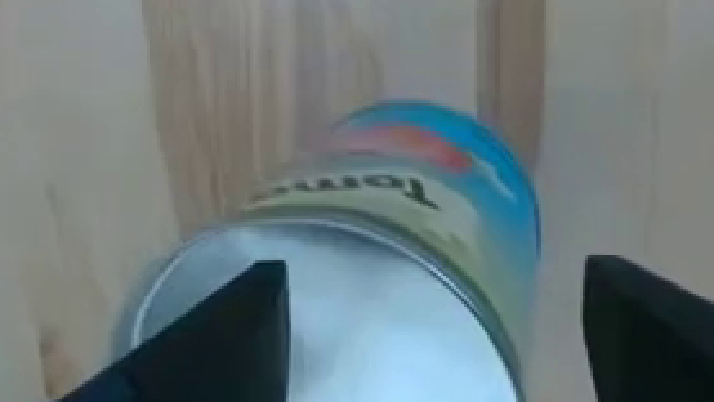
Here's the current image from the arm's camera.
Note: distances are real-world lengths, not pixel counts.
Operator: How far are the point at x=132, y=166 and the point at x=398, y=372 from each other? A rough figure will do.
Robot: roughly 13 cm
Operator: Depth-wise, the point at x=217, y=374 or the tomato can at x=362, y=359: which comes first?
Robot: I'd say the point at x=217, y=374.
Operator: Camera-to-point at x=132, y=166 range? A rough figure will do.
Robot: Roughly 23 cm from the viewpoint.
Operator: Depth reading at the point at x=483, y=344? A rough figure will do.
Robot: 12 cm, roughly.
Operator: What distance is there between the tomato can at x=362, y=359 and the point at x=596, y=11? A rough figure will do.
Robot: That's roughly 11 cm.
